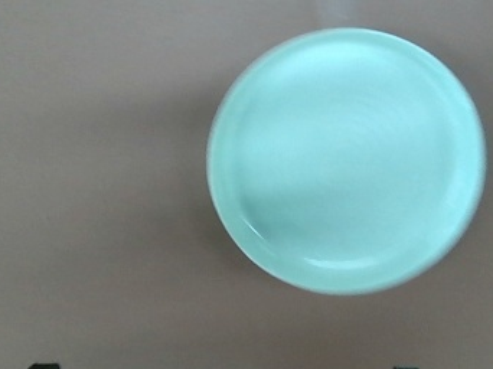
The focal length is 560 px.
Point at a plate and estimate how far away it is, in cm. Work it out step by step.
Position in the image: (346, 147)
Edge pixels: (208, 161), (485, 161)
Apparent span = 485 − 208 = 277 px
Actual span ≈ 18.9 cm
Depth = focal length × actual span ÷ apparent span = 560 × 18.9 ÷ 277 = 38.2 cm
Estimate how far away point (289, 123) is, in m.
0.38
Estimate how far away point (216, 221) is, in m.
0.40
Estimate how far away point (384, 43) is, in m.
0.36
